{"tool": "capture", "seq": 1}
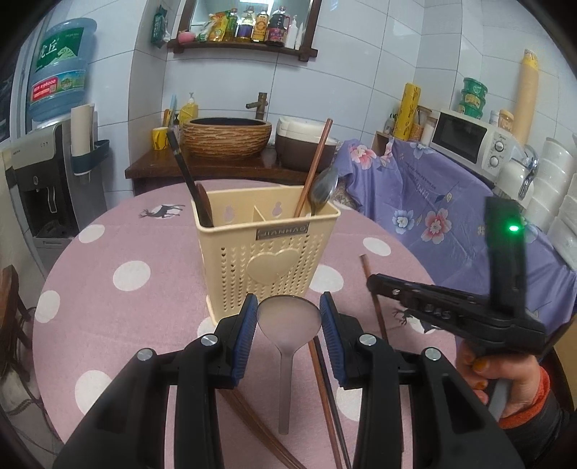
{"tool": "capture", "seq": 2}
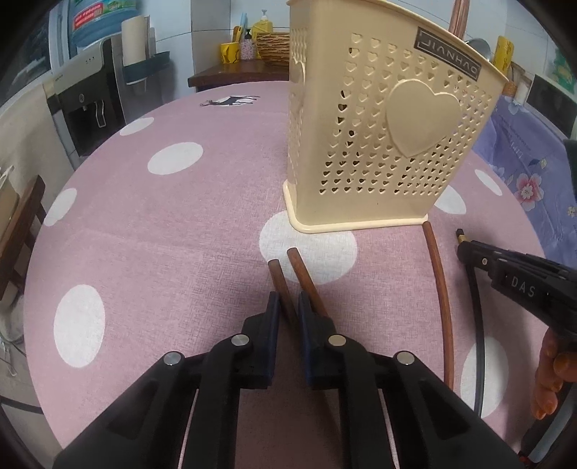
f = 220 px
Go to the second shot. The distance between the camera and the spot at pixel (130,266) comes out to 14 cm.
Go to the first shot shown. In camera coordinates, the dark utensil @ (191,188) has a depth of 19 cm.
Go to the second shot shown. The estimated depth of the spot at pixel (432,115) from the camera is 9 cm.
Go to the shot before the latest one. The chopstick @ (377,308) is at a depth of 33 cm.
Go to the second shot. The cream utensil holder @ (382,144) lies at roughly 11 cm from the camera.
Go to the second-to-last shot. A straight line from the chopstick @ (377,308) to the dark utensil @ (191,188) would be 31 cm long.
